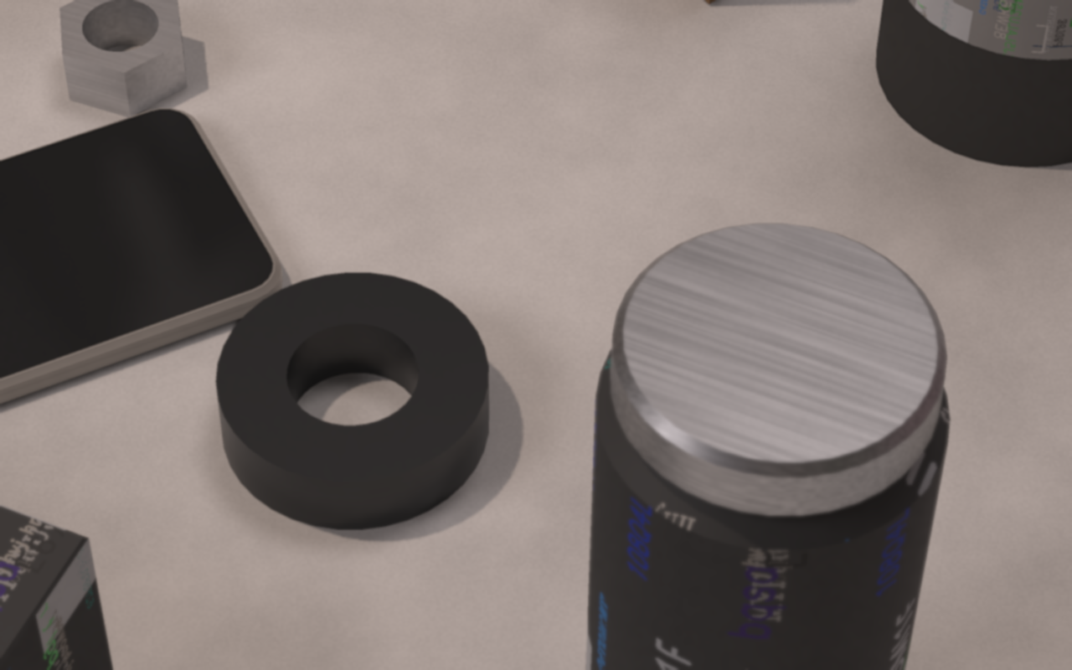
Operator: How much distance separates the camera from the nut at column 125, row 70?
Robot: 76.2 cm.
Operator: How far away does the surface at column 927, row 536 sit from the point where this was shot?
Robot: 54.6 cm.
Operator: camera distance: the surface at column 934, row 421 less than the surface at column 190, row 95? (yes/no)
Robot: Yes.
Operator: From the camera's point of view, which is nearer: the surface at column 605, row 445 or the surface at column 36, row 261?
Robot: The surface at column 605, row 445.
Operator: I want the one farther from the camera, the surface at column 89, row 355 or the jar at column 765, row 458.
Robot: The surface at column 89, row 355.
